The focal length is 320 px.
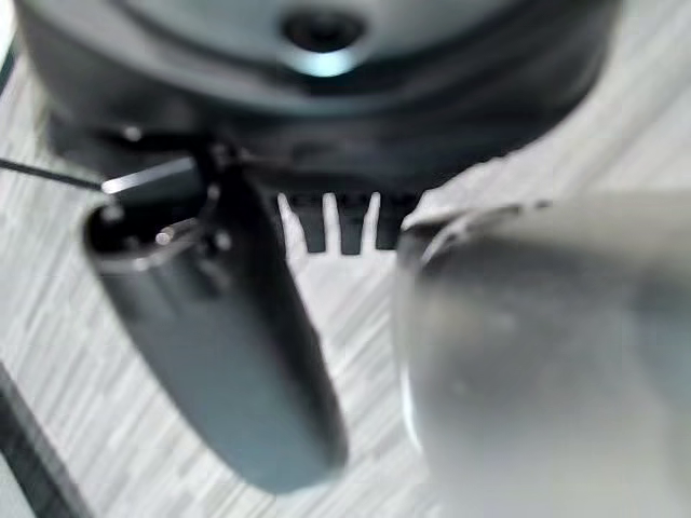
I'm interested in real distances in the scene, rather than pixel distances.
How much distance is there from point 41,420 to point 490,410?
1.493m

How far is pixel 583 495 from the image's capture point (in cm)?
8.2

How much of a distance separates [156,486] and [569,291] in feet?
3.650

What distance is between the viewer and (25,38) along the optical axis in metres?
0.046

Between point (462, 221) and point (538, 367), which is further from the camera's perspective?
point (462, 221)

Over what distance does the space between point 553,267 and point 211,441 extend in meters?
0.118

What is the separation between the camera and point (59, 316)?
101.5 centimetres

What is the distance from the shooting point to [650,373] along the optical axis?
0.280 ft

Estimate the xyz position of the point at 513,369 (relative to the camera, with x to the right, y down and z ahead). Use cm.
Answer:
(5.2, 3.1, 10.0)

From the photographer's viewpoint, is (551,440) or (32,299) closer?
(551,440)

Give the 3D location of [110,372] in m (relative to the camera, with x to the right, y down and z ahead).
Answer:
(-0.661, 0.290, 0.921)

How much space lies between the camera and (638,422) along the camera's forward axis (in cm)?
8.2

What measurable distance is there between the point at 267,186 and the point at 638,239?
145 mm

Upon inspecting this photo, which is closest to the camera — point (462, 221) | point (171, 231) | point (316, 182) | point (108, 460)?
point (171, 231)

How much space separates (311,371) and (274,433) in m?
0.016

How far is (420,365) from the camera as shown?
0.389 ft

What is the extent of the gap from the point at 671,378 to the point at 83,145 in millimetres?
139

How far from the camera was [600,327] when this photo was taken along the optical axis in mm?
96

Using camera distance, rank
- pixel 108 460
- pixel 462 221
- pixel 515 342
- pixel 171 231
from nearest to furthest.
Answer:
pixel 171 231, pixel 515 342, pixel 462 221, pixel 108 460

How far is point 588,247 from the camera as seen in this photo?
4.70 inches

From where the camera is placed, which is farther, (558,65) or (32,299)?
(32,299)

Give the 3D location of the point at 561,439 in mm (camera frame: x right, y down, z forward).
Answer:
(59, 46, 88)

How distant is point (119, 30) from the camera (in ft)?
0.141
